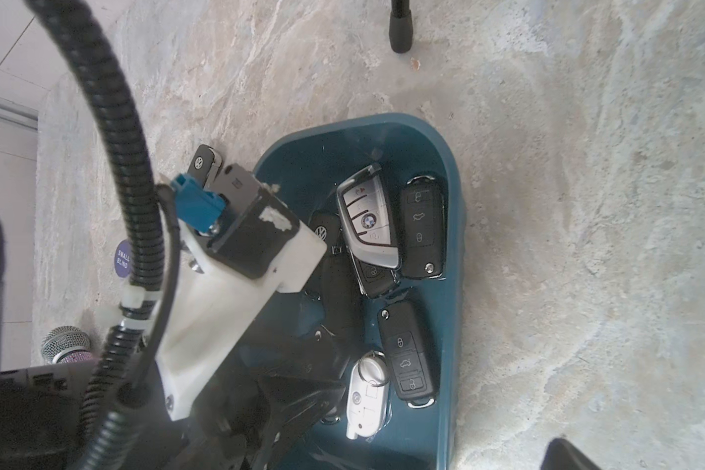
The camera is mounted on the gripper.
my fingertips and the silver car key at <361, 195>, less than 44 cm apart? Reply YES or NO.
YES
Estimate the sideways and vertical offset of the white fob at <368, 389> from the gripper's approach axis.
left 0.9 cm / down 10.4 cm
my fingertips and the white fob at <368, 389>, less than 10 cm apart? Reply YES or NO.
NO
